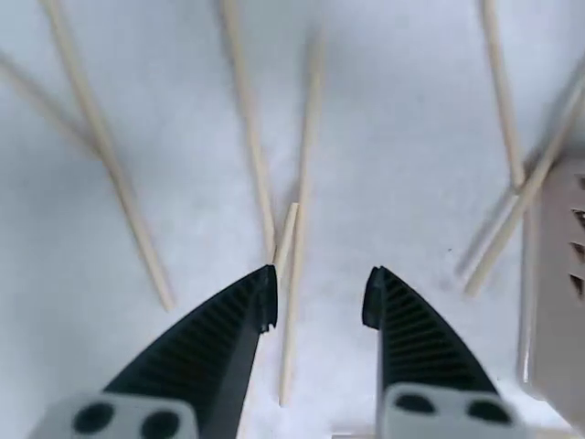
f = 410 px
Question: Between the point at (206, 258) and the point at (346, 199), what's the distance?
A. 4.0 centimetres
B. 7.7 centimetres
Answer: B.

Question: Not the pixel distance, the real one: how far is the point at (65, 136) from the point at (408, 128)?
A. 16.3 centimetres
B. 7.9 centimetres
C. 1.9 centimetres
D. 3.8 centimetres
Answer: A.

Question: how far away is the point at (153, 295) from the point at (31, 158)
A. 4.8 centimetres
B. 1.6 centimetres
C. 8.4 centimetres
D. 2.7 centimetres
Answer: C.

